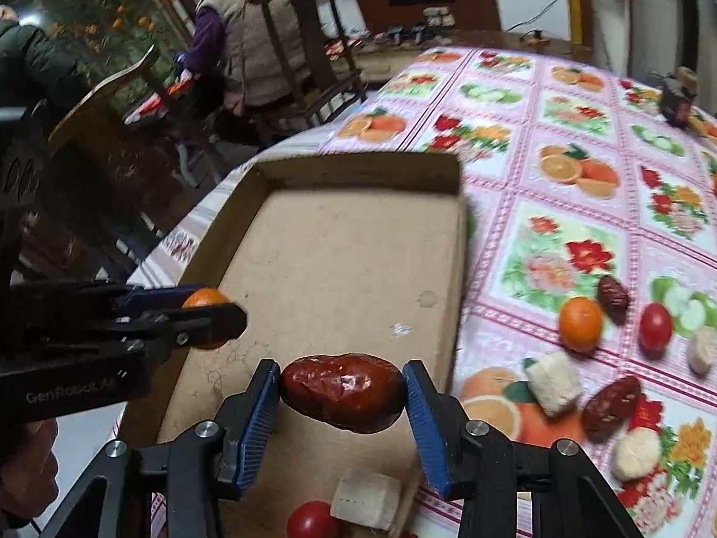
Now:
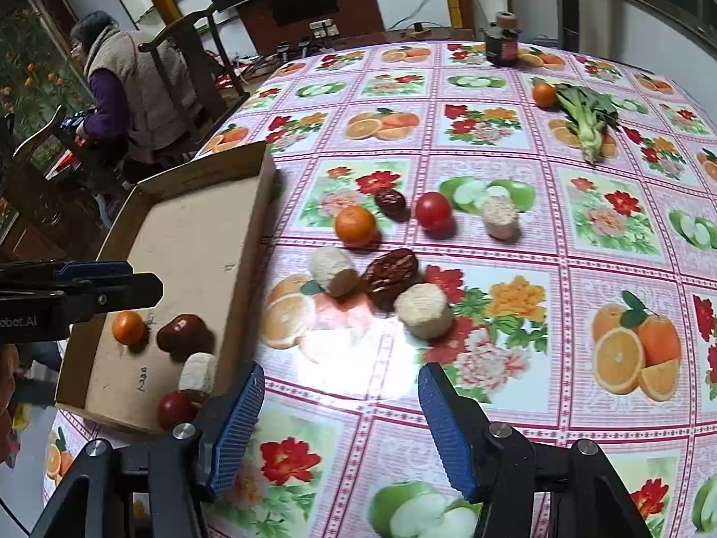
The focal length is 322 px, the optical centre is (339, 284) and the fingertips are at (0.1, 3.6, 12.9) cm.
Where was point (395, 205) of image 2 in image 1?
[622, 306]
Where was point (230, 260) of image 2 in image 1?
[404, 318]
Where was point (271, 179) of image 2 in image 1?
[465, 210]
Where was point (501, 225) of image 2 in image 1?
[704, 361]
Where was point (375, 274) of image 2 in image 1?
[609, 409]
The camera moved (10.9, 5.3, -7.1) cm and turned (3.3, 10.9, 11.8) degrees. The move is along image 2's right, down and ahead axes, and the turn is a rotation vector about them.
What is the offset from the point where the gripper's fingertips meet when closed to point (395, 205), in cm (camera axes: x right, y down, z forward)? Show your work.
Match in image 1: (622, 306)
Lens distortion: too large to triangulate
Depth ≈ 25.3 cm
Right of the camera ≈ 4.6 cm
Down from the camera ≈ -6.5 cm
Offset = (right, down, depth) - fingertips = (4.6, -6.5, 25.3) - (0.1, 3.6, 12.9) = (4.5, -10.1, 12.4) cm
Between the fingers? no
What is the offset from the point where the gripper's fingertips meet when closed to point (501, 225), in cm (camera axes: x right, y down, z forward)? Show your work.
Match in image 1: (704, 361)
Lens distortion: too large to triangulate
Depth ≈ 20.9 cm
Right of the camera ≈ 11.7 cm
Down from the camera ≈ -4.3 cm
Offset = (right, down, depth) - fingertips = (11.7, -4.3, 20.9) - (0.1, 3.6, 12.9) = (11.6, -7.9, 8.0) cm
Between the fingers? no
